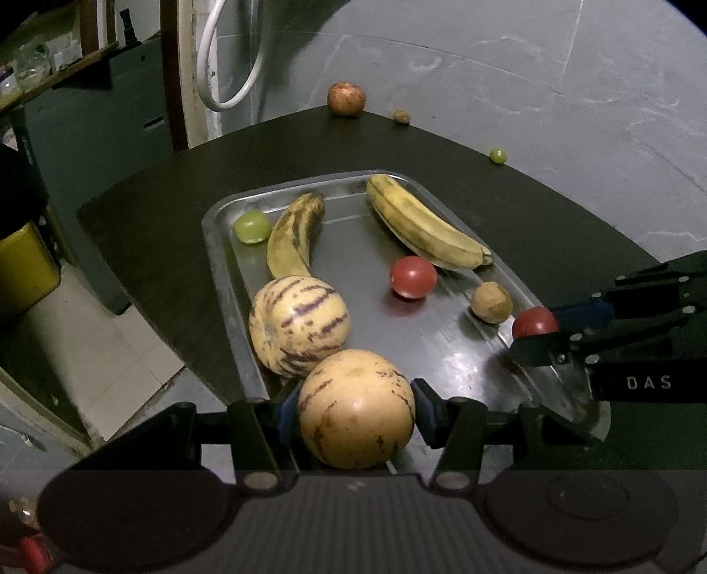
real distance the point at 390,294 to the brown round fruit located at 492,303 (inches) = 3
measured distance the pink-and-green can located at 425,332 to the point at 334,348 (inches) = No pink-and-green can in this image.
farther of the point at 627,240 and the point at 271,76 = point at 271,76
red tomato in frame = Yes.
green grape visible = Yes.
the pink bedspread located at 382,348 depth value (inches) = Not in view.
